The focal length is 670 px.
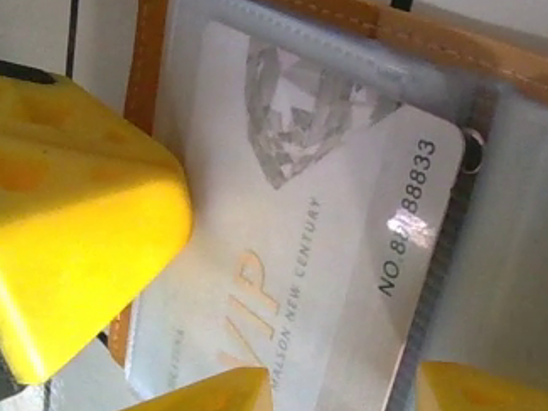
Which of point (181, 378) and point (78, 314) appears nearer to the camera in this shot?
point (78, 314)

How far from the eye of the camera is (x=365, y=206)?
0.098m

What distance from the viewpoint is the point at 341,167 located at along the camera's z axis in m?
0.100

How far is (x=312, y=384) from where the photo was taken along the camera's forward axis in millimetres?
114

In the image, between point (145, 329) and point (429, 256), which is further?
point (145, 329)

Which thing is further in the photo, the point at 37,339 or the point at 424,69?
the point at 37,339

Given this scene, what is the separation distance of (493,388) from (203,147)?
0.222 ft

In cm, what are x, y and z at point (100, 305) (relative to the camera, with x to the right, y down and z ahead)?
(-2.9, 1.7, 11.7)

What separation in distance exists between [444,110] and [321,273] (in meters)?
0.034

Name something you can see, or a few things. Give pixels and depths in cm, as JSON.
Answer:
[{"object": "silver-white credit card", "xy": [294, 231], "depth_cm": 11.0}]

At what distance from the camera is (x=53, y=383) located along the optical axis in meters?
0.226

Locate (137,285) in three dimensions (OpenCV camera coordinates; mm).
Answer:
(-24, 14, 121)

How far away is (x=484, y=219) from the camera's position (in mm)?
88

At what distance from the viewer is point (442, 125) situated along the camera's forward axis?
87 mm

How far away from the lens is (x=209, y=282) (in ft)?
0.425

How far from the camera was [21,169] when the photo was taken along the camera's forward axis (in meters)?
0.113

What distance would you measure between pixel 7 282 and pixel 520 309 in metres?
0.074
